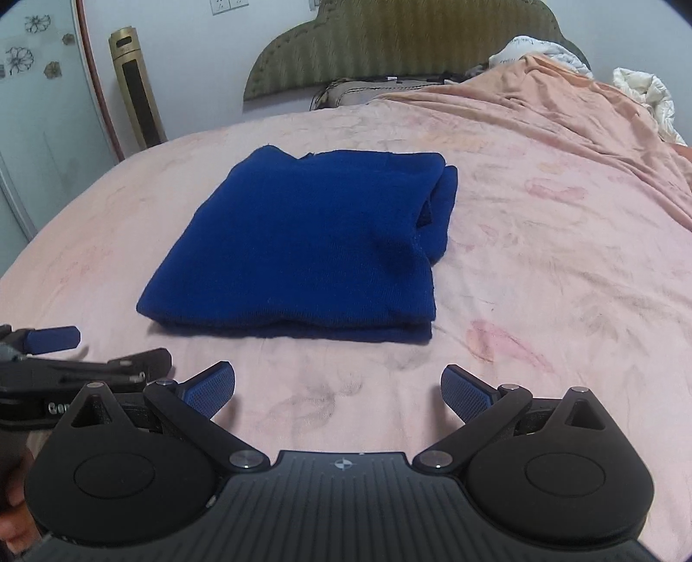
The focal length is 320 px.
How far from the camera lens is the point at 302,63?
3.924 ft

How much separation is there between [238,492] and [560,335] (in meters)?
0.19

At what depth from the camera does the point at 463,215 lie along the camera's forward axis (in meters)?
0.27

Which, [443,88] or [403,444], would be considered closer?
[403,444]

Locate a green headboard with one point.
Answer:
[407,48]

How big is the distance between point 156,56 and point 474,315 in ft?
5.58

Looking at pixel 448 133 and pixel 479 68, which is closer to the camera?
pixel 448 133

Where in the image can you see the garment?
(312, 247)

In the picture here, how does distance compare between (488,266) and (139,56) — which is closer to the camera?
(488,266)

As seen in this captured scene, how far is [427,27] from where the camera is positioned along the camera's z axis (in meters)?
1.11

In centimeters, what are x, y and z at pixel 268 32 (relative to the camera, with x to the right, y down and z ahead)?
(-32.7, -116.2, 108.8)

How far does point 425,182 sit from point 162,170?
0.53 meters

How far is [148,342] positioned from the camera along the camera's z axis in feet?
0.68

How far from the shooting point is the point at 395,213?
22.4 cm

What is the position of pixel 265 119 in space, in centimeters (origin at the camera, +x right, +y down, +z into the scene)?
(-18.2, -41.0, 69.1)

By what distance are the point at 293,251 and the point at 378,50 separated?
4.798 ft

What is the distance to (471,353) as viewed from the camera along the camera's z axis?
0.17m

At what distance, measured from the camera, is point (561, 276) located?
0.20 metres

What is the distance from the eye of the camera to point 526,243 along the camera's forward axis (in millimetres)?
231
